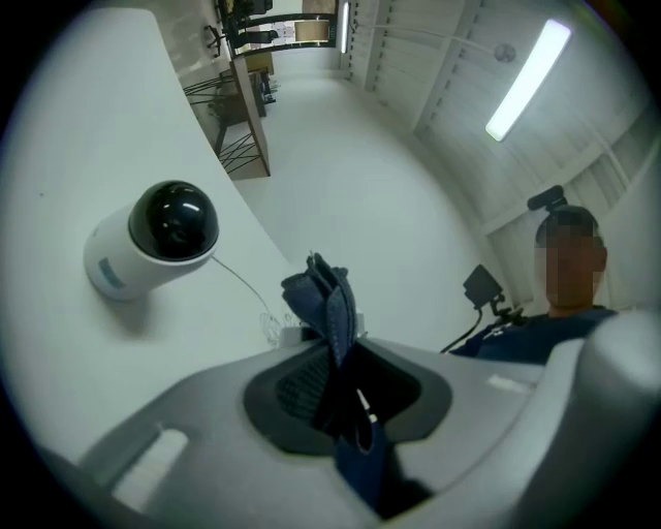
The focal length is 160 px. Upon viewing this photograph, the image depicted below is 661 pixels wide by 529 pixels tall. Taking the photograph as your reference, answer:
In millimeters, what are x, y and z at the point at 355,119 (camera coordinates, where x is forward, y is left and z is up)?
(1761, -262, 2076)

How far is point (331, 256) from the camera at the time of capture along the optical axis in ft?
3.659

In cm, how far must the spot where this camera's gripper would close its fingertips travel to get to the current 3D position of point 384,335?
104.0

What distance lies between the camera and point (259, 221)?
3.750ft

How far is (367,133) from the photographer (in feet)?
5.452

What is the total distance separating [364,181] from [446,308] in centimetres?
135.6

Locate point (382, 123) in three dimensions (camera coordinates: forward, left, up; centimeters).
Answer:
(181.0, -67.2, 208.7)

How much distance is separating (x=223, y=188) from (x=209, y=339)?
1.148ft

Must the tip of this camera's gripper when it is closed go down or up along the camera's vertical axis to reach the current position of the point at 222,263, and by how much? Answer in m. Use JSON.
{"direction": "up", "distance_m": 0.052}

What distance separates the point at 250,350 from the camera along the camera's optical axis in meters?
0.259

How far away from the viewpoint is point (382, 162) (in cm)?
150.0

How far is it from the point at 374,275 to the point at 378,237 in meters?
0.319

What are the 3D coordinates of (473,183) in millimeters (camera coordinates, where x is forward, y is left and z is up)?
(1380, -1621, 953)

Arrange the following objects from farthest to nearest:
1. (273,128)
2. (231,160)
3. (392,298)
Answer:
(273,128) > (231,160) > (392,298)

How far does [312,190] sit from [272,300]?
110.5 centimetres

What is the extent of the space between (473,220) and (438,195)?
0.540 metres

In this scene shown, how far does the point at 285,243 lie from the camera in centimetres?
111.1

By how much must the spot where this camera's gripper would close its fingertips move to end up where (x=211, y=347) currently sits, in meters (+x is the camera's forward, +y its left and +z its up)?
(0.056, 0.184, -0.065)

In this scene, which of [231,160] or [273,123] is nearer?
[231,160]

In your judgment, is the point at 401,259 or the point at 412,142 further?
the point at 412,142

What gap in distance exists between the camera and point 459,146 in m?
1.344

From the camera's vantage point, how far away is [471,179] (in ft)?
4.551

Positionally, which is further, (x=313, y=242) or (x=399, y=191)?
(x=399, y=191)

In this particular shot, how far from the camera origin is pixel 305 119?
1.654m

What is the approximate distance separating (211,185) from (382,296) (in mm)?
1082

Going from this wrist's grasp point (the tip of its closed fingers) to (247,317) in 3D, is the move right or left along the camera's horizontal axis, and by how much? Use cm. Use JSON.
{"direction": "left", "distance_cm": 20.0}

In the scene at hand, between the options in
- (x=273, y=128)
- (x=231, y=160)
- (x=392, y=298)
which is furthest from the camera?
(x=273, y=128)
